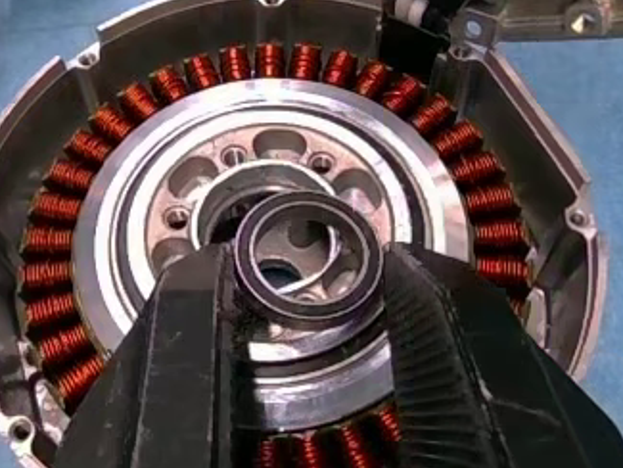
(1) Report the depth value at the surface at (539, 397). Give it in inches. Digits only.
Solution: 3
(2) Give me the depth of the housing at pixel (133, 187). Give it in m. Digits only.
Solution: 0.12
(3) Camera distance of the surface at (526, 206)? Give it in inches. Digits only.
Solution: 5
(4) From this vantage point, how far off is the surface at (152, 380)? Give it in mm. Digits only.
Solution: 68
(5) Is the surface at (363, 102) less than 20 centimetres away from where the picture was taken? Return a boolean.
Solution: True
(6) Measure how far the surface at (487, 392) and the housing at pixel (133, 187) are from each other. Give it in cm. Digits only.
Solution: 7
